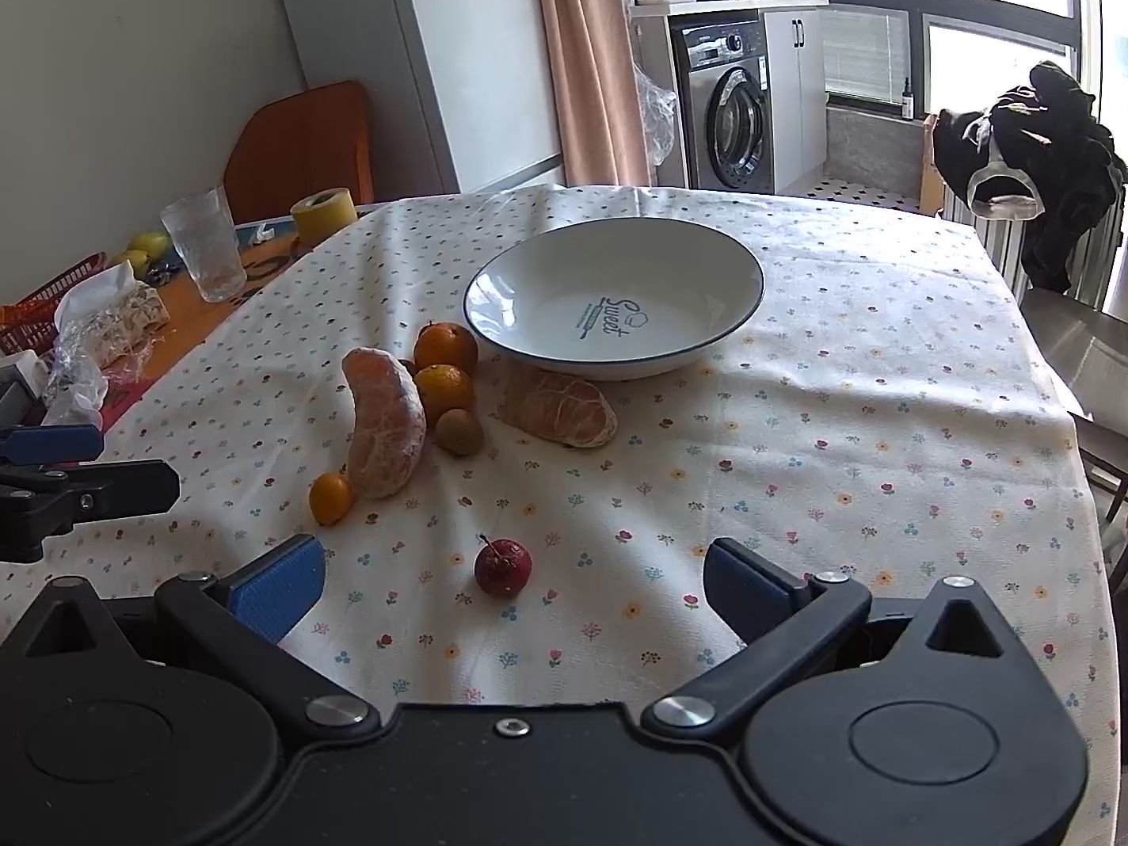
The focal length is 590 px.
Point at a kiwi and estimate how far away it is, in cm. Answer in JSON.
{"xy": [459, 430], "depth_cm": 33.1}
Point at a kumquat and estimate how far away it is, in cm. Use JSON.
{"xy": [332, 498], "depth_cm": 30.9}
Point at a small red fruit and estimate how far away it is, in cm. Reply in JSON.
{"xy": [502, 567], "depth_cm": 25.0}
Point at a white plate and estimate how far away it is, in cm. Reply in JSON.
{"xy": [508, 266], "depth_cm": 44.9}
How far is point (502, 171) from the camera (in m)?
1.23
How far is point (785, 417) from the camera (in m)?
0.31
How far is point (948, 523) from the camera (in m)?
0.23
